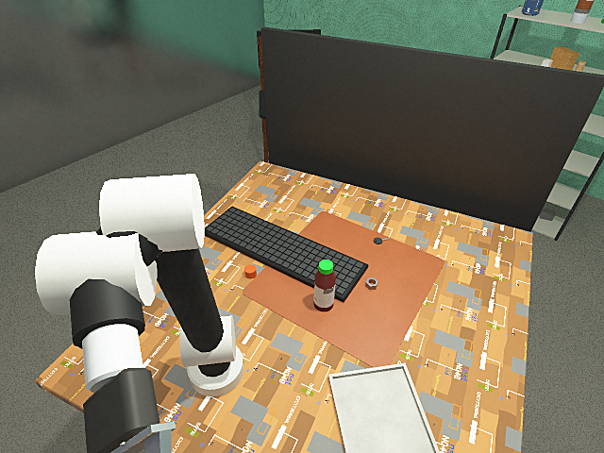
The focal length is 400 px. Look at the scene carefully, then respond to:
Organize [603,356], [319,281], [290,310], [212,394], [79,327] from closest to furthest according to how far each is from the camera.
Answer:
[79,327], [212,394], [319,281], [290,310], [603,356]

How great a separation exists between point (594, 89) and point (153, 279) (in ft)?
3.36

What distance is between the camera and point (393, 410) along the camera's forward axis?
734 mm

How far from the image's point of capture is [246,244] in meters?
1.04

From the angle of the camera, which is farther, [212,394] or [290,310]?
[290,310]

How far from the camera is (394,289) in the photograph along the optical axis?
0.95 meters

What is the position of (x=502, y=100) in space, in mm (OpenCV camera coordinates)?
(503, -316, 1011)

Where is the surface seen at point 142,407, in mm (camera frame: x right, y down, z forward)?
(-125, 141, 315)

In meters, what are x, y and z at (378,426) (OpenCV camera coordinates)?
(0.136, 0.353, 0.712)

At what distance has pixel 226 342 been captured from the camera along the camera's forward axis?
2.253ft

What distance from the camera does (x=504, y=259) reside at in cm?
102.9

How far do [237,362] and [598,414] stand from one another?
162.3 centimetres

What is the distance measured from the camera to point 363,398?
74.9 cm

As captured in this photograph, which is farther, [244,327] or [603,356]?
[603,356]

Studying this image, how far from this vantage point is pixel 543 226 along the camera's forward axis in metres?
2.45

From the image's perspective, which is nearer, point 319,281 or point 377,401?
point 377,401

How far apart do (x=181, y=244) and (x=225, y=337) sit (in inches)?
12.80

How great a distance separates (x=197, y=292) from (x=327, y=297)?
0.40m

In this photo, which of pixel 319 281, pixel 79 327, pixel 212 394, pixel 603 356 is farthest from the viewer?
pixel 603 356

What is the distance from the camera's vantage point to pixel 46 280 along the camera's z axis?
36.5cm

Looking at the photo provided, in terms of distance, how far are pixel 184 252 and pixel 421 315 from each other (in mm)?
618

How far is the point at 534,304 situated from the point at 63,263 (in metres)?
2.18

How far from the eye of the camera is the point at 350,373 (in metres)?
0.78
